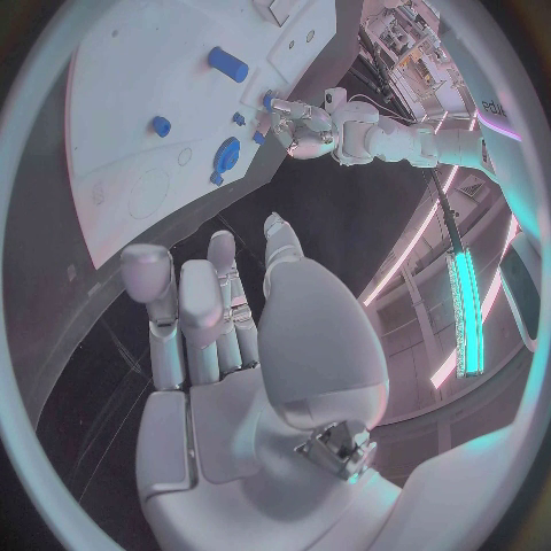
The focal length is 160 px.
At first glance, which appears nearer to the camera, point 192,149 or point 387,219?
point 192,149

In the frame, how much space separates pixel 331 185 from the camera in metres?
0.918

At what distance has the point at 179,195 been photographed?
21.1 cm

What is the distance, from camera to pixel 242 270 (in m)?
0.851

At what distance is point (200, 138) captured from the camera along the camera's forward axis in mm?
160

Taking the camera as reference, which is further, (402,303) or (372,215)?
(402,303)

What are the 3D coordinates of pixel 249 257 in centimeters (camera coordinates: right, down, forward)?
(-12.2, -8.3, 89.2)

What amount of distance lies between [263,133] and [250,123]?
8.6 centimetres

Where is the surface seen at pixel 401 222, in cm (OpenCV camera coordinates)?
(107.0, -35.0, 97.1)

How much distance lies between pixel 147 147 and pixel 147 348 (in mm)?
687

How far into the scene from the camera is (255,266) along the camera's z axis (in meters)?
0.900

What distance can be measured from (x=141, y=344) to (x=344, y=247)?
52.06 inches

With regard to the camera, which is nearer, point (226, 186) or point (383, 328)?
point (226, 186)

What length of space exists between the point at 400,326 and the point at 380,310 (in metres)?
0.406

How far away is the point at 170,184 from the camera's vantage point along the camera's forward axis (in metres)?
0.174

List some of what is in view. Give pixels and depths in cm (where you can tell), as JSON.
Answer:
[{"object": "cylinder", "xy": [229, 63]}, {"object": "disc", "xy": [224, 155], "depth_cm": 22.7}]

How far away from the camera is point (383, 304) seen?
2095 mm

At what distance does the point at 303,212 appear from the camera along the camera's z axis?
3.282 ft
